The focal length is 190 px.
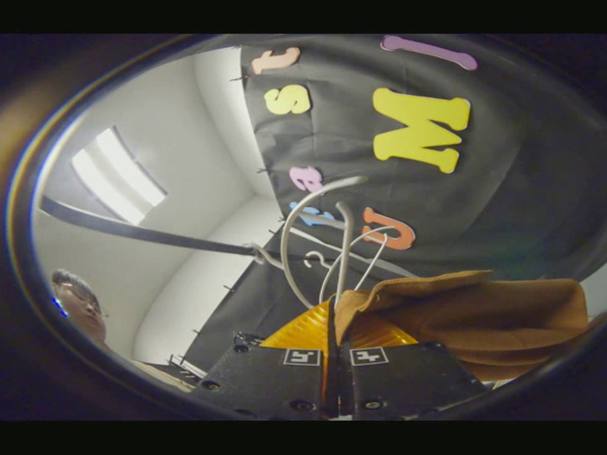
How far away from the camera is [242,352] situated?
0.07m

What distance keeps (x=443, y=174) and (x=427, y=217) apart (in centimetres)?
23.1

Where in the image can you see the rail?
[145, 230]

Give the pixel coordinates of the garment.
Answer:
[486,316]

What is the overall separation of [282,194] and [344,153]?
1.751ft

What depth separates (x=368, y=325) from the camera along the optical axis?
100 millimetres

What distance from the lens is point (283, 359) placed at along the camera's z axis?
0.203 feet

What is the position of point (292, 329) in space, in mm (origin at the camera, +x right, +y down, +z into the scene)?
(-9, 69, 100)

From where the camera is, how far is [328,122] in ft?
1.95

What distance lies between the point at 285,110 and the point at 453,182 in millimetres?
731

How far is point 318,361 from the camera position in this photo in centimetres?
6.0

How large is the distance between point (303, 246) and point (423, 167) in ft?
2.93

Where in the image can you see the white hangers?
(346, 244)

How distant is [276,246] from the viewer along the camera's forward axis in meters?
1.41

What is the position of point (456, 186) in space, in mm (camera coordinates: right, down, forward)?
(554, -196, 522)

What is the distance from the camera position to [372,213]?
0.83 metres

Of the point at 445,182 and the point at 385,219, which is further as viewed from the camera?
the point at 385,219

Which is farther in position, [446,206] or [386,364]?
[446,206]

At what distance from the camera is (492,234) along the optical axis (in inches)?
18.96

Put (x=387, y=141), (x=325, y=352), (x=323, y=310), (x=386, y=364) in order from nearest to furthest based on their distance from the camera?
(x=386, y=364)
(x=325, y=352)
(x=323, y=310)
(x=387, y=141)
